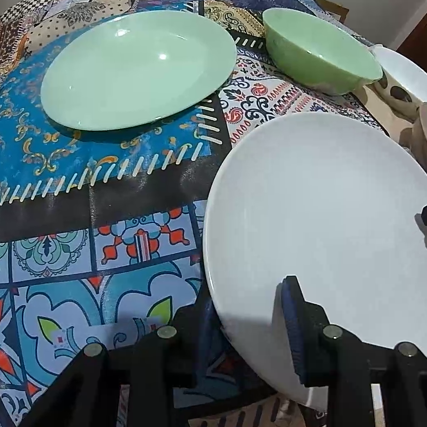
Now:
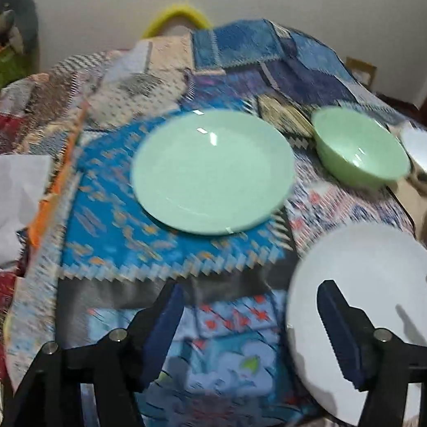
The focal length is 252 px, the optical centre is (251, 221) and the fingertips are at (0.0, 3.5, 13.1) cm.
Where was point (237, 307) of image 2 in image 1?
[145, 226]
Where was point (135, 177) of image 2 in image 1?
[44, 84]
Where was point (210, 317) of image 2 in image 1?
[109, 241]
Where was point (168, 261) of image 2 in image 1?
[64, 171]
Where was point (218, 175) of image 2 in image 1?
[138, 69]
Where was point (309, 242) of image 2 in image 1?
[246, 135]
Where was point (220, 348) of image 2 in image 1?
[122, 287]
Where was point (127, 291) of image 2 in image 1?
[17, 215]
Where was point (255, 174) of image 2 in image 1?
[183, 65]
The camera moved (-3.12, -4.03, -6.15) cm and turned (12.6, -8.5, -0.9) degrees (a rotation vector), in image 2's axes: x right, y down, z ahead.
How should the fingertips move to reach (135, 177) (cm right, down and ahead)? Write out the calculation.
Same point in image 1: (44, 84)
Lens distortion: too large to triangulate
Depth ≈ 25.2 cm
Right of the camera ≈ -12.7 cm
Down from the camera ≈ -4.8 cm
Offset = (right, down, depth) − fingertips = (-12.7, -4.8, 25.2) − (0.0, 3.5, 13.1) = (-12.7, -8.3, 12.1) cm
If I closed now, would that point be between the fingertips? no
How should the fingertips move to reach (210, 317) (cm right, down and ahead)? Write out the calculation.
Same point in image 1: (109, 241)
Lens distortion: too large to triangulate
Depth ≈ 20.0 cm
Right of the camera ≈ -3.5 cm
Down from the camera ≈ 8.1 cm
Offset = (right, down, depth) − fingertips = (-3.5, 8.1, 20.0) − (0.0, 3.5, 13.1) = (-3.5, 4.6, 6.9) cm
If I closed now, would that point be between the fingertips? no
